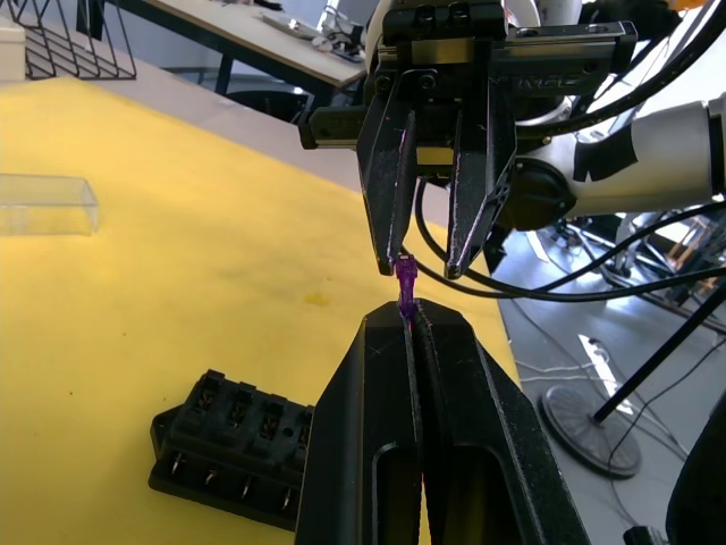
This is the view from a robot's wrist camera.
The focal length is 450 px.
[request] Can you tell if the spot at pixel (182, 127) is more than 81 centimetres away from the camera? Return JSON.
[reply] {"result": false}
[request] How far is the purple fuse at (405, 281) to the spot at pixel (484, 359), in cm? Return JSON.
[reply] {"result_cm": 2.9}
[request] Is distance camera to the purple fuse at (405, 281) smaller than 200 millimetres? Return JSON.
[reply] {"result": true}
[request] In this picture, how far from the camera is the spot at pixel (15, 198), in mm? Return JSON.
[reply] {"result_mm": 283}
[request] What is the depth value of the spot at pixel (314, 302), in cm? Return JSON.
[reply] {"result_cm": 31.6}
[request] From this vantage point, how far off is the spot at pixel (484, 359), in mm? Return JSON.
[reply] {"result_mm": 72}
